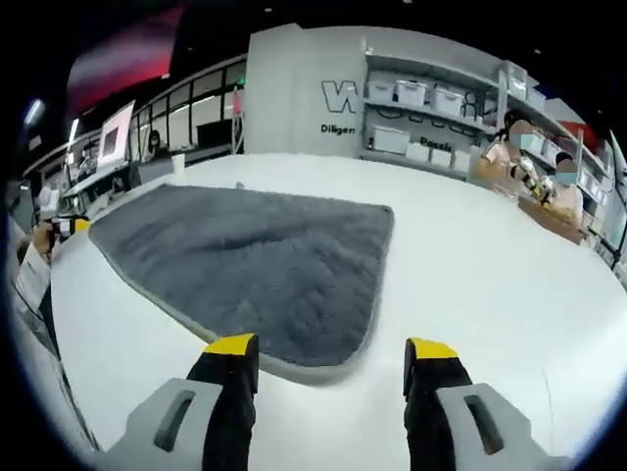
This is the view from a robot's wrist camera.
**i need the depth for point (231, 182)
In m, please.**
0.531m

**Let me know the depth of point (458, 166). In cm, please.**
189.3cm

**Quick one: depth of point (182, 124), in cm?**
335.6cm

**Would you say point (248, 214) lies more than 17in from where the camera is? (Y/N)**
N

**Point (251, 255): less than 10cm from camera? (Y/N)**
N

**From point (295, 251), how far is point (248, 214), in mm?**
140mm

